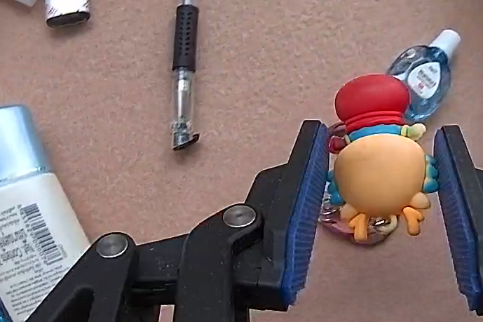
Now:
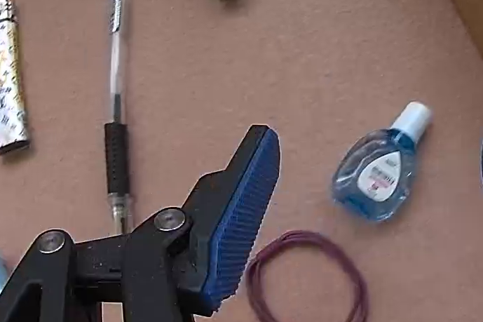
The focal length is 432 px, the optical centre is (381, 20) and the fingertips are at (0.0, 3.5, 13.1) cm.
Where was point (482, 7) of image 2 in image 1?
out of view
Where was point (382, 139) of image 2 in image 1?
[423, 53]
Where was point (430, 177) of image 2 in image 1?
[457, 94]
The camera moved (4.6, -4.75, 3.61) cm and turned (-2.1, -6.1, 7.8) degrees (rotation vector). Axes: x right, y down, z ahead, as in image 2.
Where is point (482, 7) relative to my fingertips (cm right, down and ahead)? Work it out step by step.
Same point in image 1: out of view, so can't triangulate
Depth by eye: about 20.7 cm
Right of the camera: about 5.0 cm
Down from the camera: about -0.7 cm
Offset = (right, down, depth) - fingertips = (5.0, -0.7, 20.7) - (0.0, 3.5, 13.1) = (5.0, -4.2, 7.6) cm
Between the fingers? no
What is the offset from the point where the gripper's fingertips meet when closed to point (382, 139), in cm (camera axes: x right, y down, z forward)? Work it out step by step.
Same point in image 1: (423, 53)
Lens distortion: small
Corrected for the turn = (423, 53) rotated by (2.1, 6.1, -7.8) degrees = (473, 28)
Shift in y = 28 - 139 = -111 px
Pixels from centre = 28 - 20 = 8 px
Depth = (focal length * move down - pixels from centre * move ahead) / shift = (432 * (-4.75) - 8 * 3.61) / (-111) = (-2052 - 28.88) / (-111) = -2080.88 / (-111) = 18.7 cm
Right of the camera: about 0.0 cm
Down from the camera: about 5.3 cm
Offset = (right, down, depth) - fingertips = (0.0, 5.3, 18.7) - (0.0, 3.5, 13.1) = (0.0, 1.8, 5.6) cm
Between the fingers? no
